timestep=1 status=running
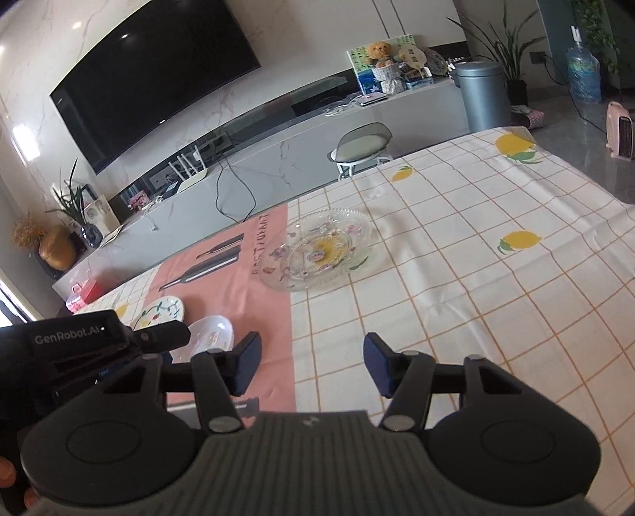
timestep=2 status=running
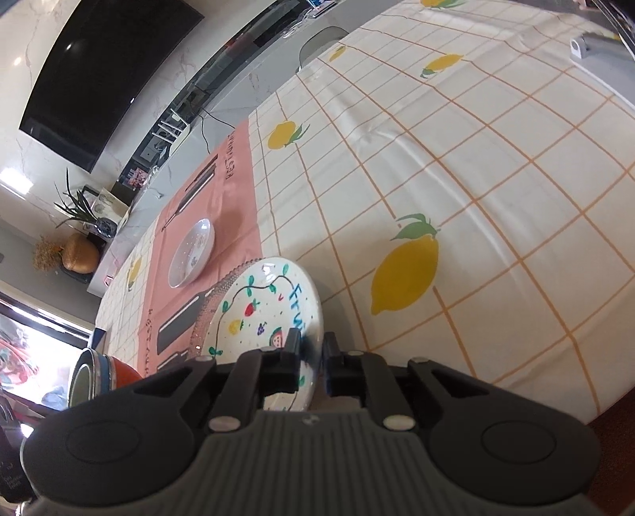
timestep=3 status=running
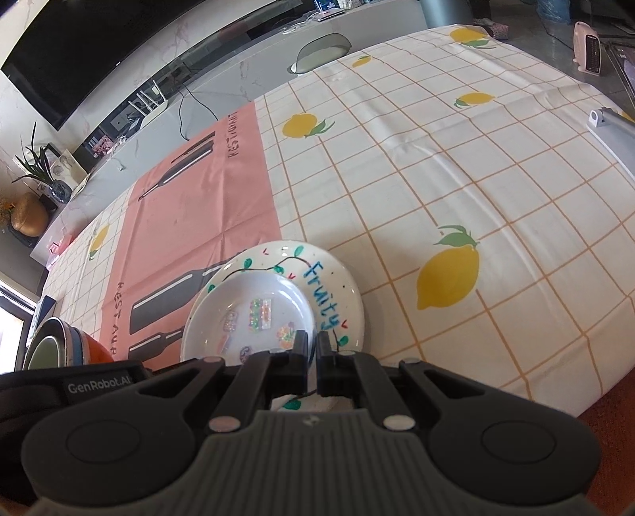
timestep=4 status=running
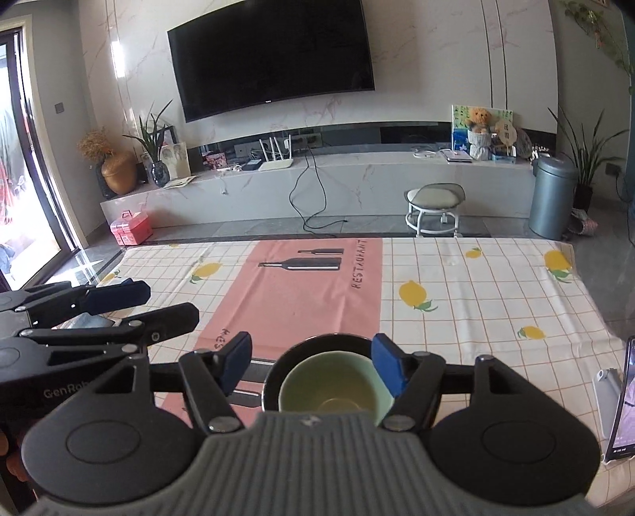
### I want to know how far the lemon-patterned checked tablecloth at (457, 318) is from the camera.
Close to 41.7 centimeters.

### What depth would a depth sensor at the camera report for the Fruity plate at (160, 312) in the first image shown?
Looks like 40.7 centimeters.

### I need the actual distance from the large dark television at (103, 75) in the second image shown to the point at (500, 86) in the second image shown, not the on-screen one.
approx 176.6 centimeters

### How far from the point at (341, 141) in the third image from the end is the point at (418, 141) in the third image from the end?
It's about 8.3 centimeters.

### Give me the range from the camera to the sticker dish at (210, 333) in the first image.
Roughly 32.8 centimeters.

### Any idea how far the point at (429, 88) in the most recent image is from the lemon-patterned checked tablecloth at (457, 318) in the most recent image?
About 146.8 centimeters apart.

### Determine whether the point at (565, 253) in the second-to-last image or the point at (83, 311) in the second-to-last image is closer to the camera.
The point at (565, 253) in the second-to-last image is closer.

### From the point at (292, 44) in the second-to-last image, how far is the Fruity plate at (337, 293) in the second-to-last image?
Roughly 139.8 centimeters in a straight line.

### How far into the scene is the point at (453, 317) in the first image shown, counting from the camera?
The depth is 22.3 centimeters.

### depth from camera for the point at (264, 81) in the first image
The point at (264, 81) in the first image sits about 132.8 centimeters away.

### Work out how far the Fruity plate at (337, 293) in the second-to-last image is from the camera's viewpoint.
The depth is 18.6 centimeters.

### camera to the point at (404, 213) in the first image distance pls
Approximately 35.3 centimeters.

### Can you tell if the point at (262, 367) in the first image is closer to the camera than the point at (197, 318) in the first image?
yes

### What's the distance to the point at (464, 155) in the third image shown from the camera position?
22.1 centimeters.

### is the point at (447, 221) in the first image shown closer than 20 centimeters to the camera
no

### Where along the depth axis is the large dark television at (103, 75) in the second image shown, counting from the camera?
About 103.3 centimeters.

